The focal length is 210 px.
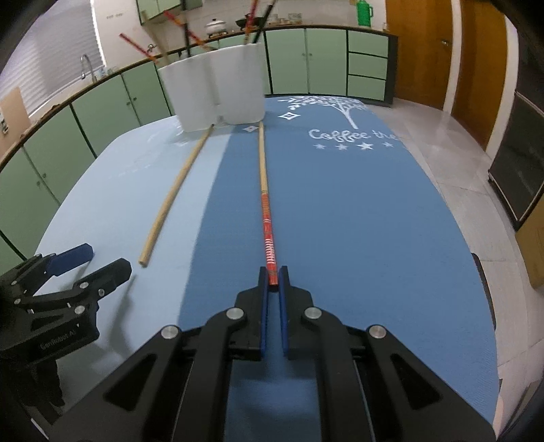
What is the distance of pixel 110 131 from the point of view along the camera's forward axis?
1.072 metres

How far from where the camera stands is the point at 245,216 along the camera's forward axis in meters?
0.167

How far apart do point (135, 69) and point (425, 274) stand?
2.021m

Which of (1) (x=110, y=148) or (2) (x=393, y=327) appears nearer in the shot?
(2) (x=393, y=327)

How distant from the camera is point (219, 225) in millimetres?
164

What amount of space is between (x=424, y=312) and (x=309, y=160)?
6.85 inches

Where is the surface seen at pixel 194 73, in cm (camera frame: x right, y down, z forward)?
(-10.8, -20.7, 21.9)

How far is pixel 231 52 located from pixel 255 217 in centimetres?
21.8

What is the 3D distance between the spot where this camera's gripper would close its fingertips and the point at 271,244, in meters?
0.025

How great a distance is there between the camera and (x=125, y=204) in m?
0.201

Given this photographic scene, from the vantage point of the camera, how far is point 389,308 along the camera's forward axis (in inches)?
4.15

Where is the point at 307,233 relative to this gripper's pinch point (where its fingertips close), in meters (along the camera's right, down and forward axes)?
(0.024, -0.029, 0.021)

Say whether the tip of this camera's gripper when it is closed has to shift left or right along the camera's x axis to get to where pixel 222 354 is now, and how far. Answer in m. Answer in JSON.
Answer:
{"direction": "left", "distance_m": 0.017}

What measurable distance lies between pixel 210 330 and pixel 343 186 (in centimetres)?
15.7

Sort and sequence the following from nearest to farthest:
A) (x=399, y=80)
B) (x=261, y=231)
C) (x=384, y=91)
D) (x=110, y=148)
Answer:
(x=261, y=231), (x=110, y=148), (x=384, y=91), (x=399, y=80)

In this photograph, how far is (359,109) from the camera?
29.5 cm

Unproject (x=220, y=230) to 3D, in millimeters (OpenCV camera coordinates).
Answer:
(-41, 6, 160)

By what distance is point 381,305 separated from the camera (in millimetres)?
108

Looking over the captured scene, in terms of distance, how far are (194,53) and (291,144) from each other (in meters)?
0.192

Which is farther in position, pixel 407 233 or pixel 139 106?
pixel 139 106

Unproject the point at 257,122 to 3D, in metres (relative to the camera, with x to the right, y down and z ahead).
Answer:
(-0.024, -0.150, 0.287)

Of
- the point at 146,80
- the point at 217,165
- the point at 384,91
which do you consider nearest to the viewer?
the point at 217,165

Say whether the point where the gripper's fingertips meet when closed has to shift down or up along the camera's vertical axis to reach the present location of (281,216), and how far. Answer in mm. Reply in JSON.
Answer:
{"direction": "up", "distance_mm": 42}

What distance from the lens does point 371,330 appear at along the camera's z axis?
0.209 ft

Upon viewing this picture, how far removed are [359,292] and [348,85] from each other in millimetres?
2061

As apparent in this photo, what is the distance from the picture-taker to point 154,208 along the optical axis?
0.616 ft

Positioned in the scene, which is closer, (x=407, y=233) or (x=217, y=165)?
(x=407, y=233)
